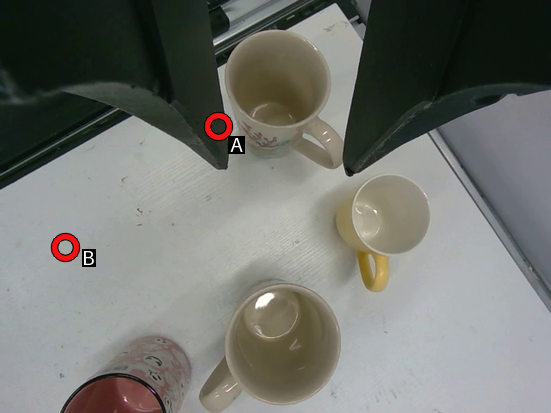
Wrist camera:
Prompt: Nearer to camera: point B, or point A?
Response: point A

